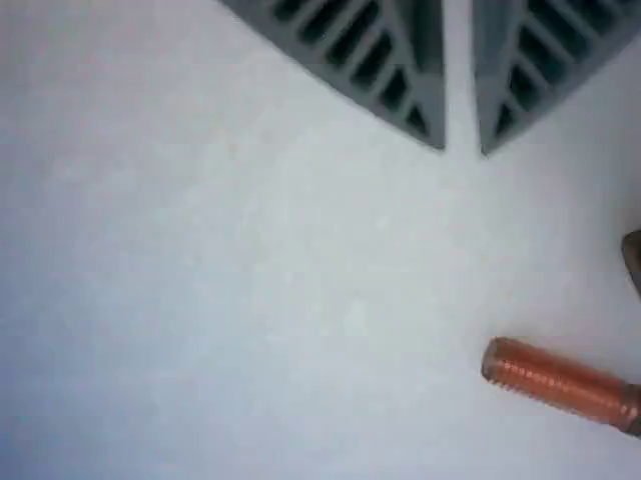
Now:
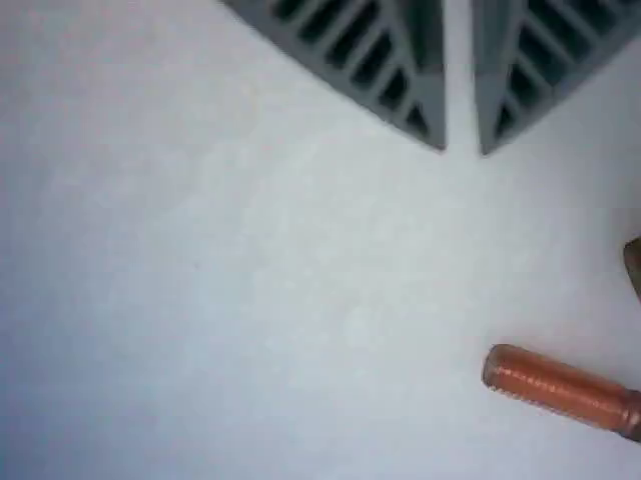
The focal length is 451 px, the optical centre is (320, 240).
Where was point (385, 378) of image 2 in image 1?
[384, 373]
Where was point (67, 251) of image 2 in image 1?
[65, 247]
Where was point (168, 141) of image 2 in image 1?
[167, 137]
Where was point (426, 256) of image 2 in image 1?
[425, 252]
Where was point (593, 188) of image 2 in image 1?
[591, 184]
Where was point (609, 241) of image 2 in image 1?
[607, 237]
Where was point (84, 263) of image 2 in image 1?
[82, 259]
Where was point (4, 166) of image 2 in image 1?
[2, 162]
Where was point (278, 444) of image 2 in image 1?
[277, 439]
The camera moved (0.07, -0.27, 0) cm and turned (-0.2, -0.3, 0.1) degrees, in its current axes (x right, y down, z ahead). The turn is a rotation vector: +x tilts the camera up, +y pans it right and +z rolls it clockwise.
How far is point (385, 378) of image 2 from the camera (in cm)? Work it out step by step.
Match in image 1: (384, 373)
Lens distortion: small
With the camera's turn undone = (384, 373) rotated by (0.2, 0.3, -0.1) degrees = (387, 371)
Shift in y = 371 - 378 = -7 px, too small to triangulate
Depth by eye ≈ 16.9 cm
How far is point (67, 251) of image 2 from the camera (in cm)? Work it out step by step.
Match in image 1: (65, 247)
Lens distortion: small
With the camera's turn undone = (65, 247) rotated by (0.2, 0.3, -0.1) degrees = (68, 246)
Shift in y = 246 - 251 = -5 px, too small to triangulate
Depth by eye ≈ 21.1 cm
